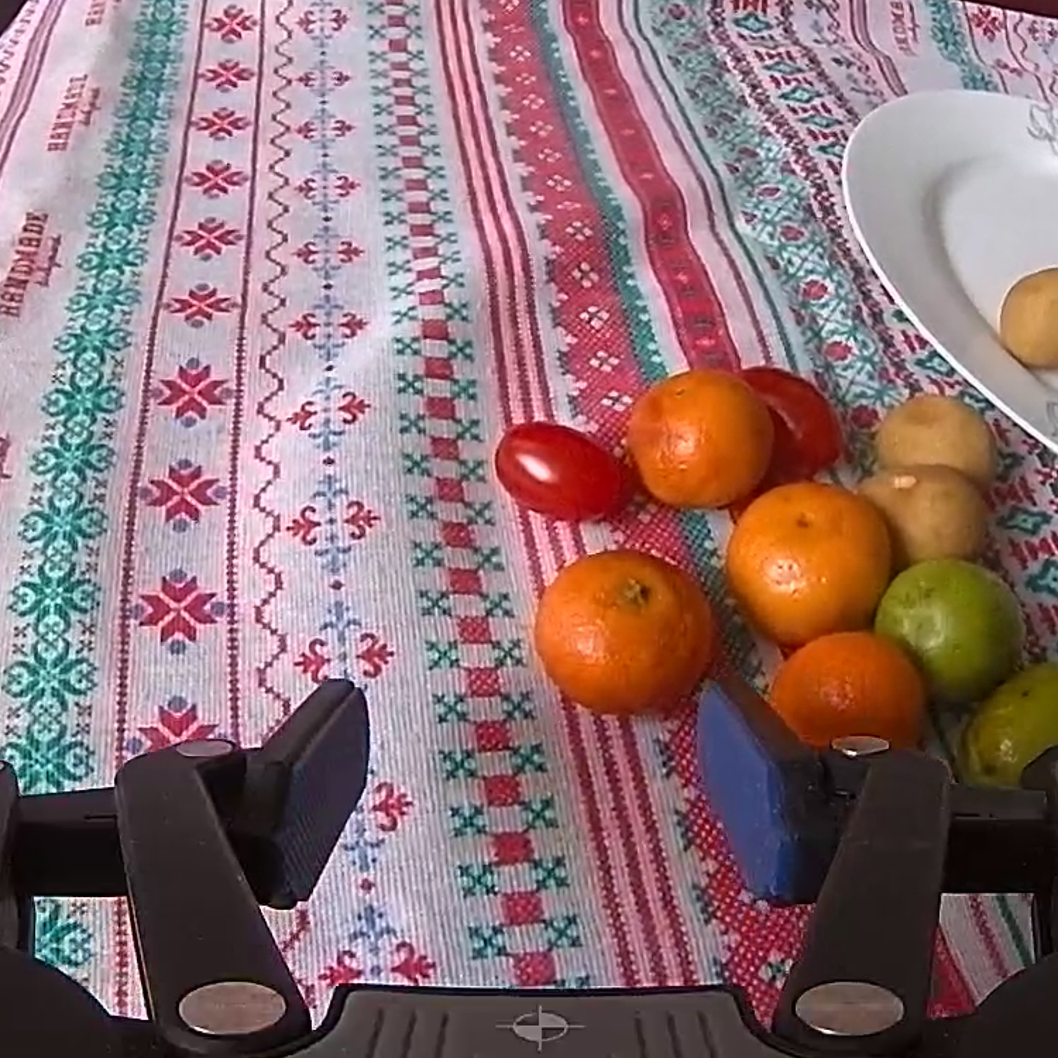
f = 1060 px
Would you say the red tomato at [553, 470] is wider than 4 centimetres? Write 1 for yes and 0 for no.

0

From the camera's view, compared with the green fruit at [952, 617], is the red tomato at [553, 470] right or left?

left

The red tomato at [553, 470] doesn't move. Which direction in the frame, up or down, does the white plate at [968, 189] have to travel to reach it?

down

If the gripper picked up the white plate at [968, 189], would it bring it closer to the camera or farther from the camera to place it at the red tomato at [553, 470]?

closer

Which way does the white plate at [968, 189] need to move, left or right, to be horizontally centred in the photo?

left

